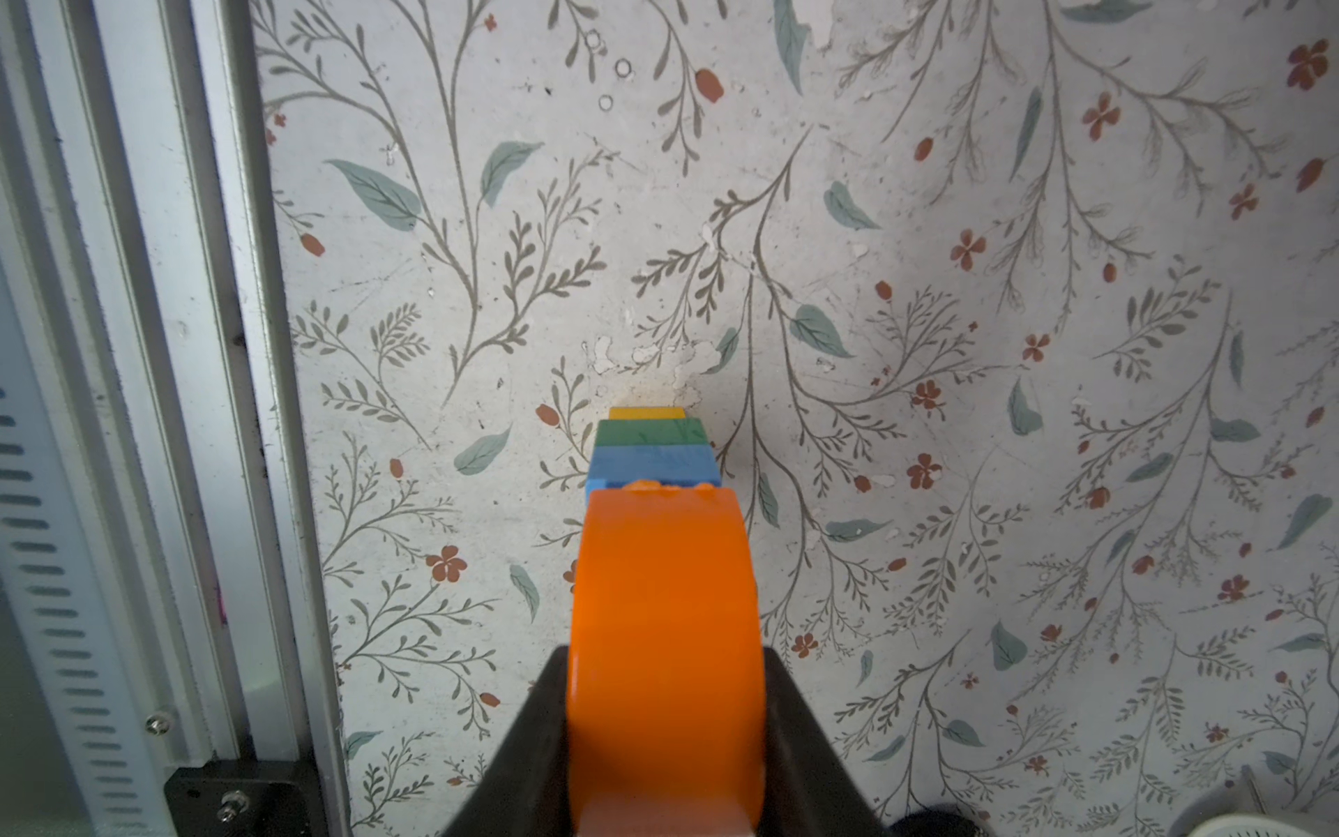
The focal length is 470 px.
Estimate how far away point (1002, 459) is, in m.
0.22
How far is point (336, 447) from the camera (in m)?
0.20
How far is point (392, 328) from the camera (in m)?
0.19
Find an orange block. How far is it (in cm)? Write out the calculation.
Location: (667, 702)
Edge pixels: (569, 658), (761, 658)
Size in the image = 761 - 569 = 192 px
Physical size ≈ 3.2 cm
Distance = focal length × physical size / size in the image = 470 × 3.2 / 192 = 7.8 cm
